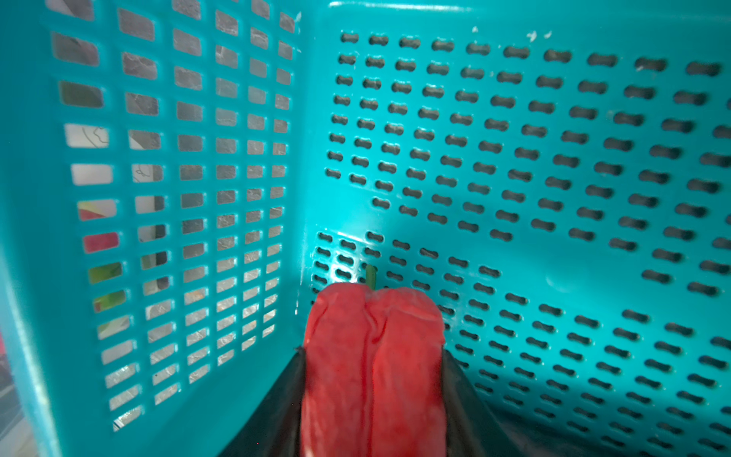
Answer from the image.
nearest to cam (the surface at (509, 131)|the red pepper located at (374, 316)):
red pepper located at (374, 316)
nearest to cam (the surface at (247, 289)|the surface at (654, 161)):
surface at (654, 161)
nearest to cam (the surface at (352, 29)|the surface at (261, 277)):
surface at (352, 29)
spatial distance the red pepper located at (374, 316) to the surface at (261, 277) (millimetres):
83
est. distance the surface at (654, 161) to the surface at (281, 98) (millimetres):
160
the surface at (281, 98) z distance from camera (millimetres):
127
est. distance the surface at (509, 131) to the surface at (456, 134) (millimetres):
22
